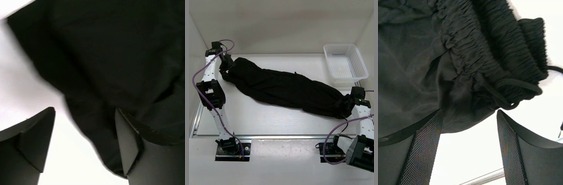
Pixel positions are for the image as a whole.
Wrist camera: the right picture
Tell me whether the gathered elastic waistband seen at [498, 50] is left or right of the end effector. right
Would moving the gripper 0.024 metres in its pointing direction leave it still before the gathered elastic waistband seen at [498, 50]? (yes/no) Yes
